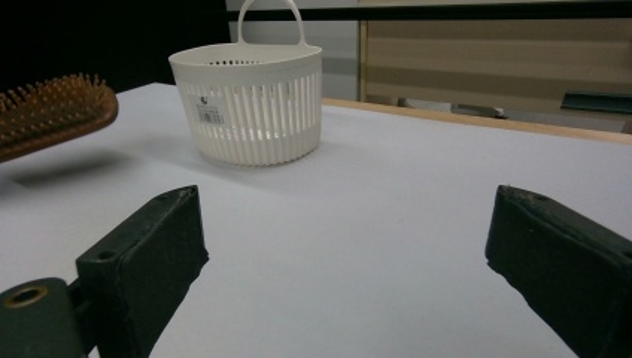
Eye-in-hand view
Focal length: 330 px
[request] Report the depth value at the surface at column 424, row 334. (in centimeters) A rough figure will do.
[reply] 16 cm
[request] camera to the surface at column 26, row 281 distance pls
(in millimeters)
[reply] 206 mm
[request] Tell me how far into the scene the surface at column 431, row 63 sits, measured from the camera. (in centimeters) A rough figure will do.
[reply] 135 cm
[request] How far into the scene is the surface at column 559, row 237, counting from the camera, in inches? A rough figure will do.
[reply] 3 in
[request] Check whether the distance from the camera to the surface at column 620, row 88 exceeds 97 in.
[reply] no
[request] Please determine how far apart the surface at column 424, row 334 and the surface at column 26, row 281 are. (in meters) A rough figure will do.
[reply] 0.24 m
